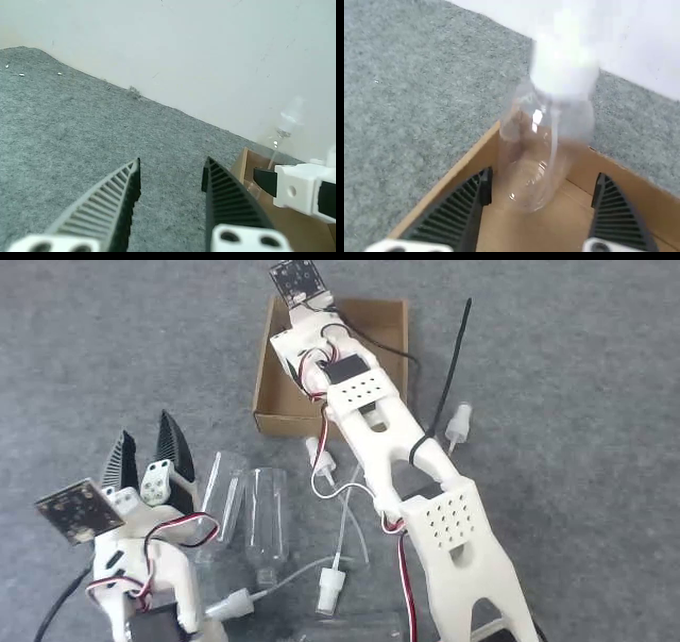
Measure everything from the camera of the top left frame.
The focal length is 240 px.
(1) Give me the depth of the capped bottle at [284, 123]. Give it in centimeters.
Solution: Roughly 28.4 centimeters.
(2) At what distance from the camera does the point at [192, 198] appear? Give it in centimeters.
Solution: I'd say 31.2 centimeters.
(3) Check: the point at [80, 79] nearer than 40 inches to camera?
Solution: yes
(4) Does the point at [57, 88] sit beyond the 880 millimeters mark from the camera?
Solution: no
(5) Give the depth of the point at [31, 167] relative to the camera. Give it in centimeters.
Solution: 28.9 centimeters, roughly.
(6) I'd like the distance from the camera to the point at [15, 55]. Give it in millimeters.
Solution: Looks like 533 millimeters.
